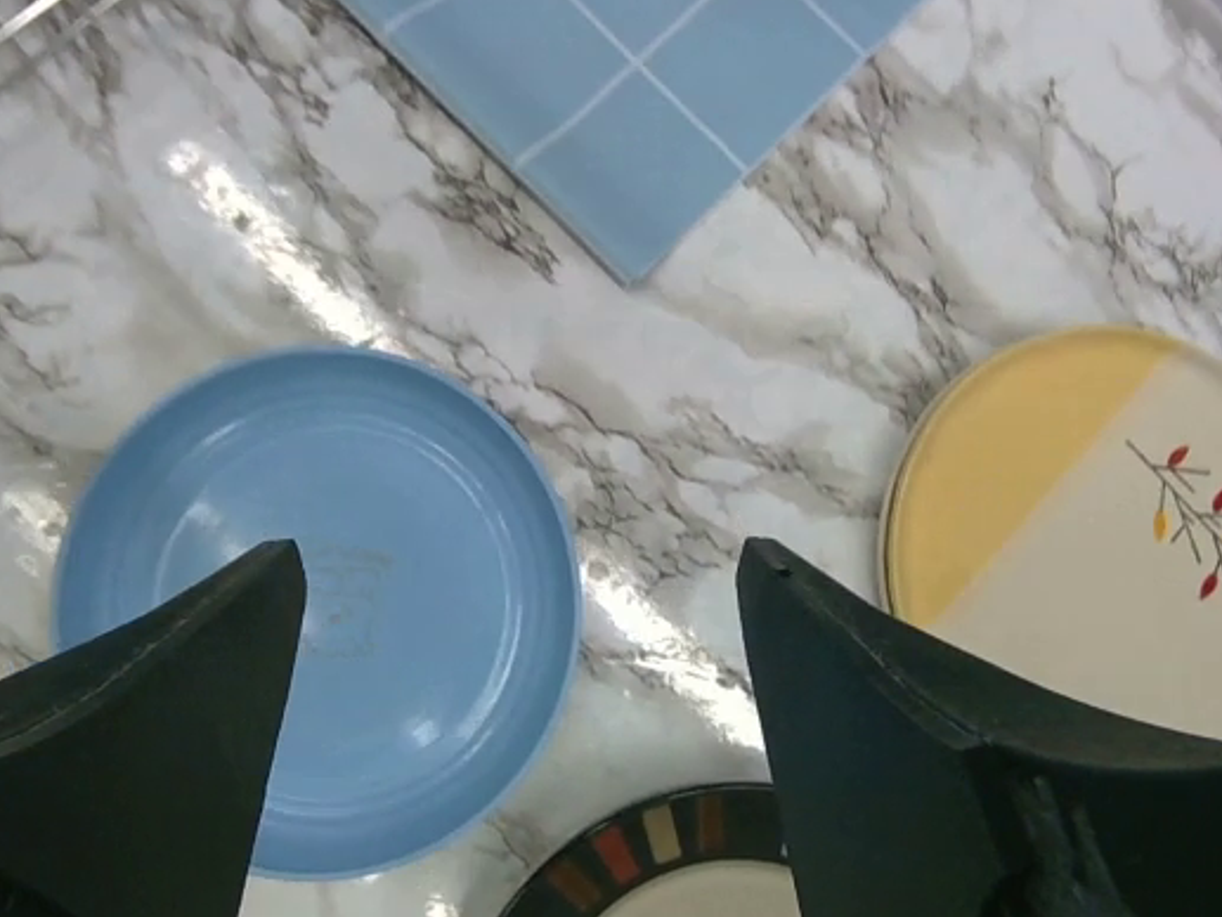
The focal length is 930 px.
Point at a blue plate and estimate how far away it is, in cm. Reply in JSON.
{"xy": [424, 518], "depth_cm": 37.5}
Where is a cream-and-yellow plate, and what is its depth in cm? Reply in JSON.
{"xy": [1097, 518], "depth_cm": 40.6}
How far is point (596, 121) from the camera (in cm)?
41.6
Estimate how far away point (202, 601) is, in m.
0.12
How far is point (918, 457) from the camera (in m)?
0.40
